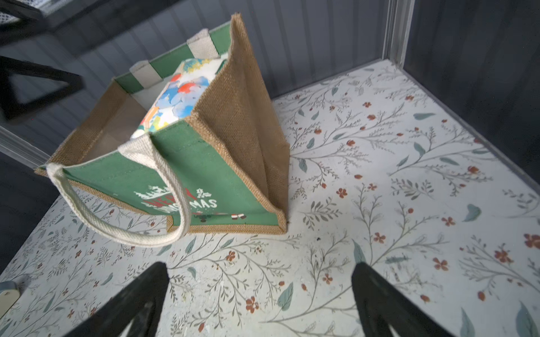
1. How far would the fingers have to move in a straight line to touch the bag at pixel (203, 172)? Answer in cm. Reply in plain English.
The gap is 13.8 centimeters.
